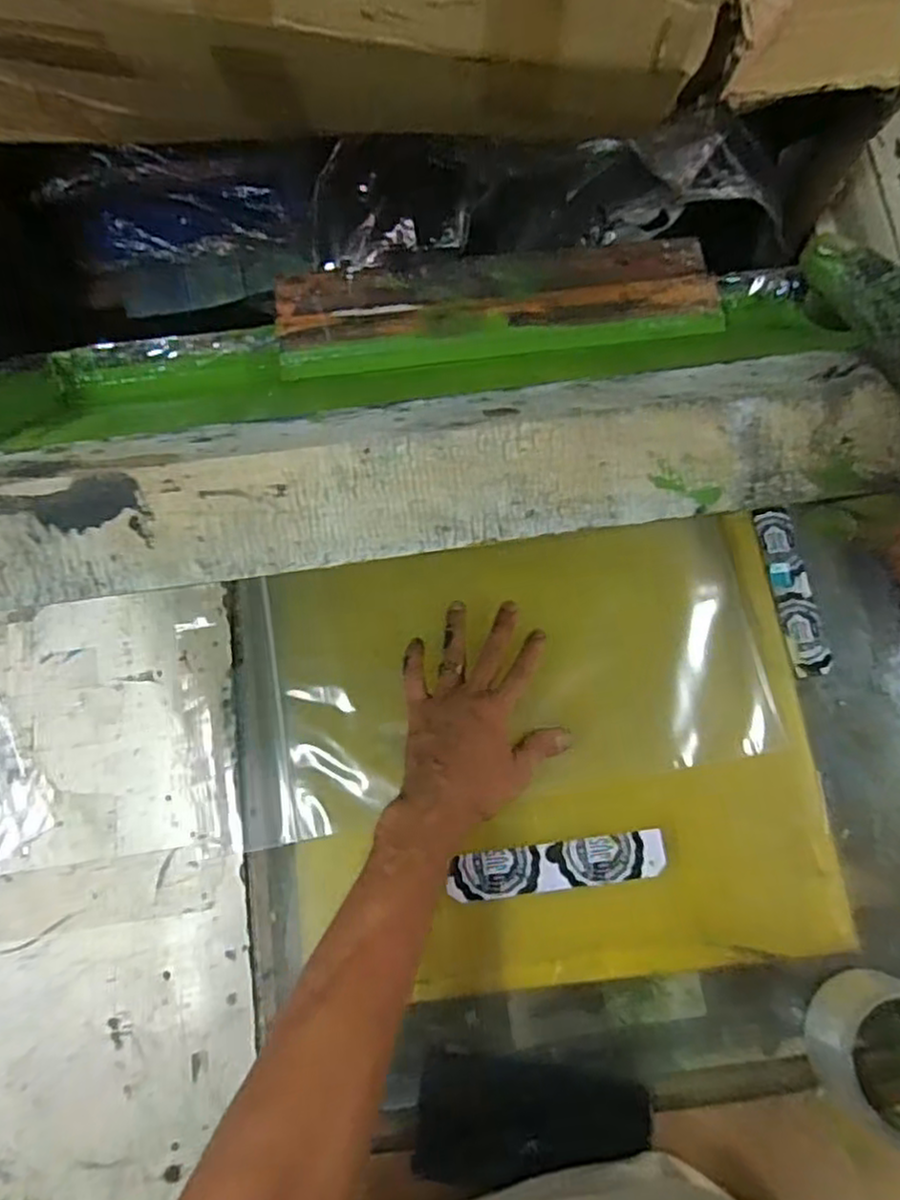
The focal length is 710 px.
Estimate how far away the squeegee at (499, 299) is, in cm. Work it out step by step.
Endpoints: (275, 330), (717, 287)
Actual size ≈ 34.1 cm
Apparent size = √((717 - 275)² + (330 - 287)²) = 444 px
Distance = focal length × actual size / apparent size = 710 × 34.1 / 444 = 54.5 cm
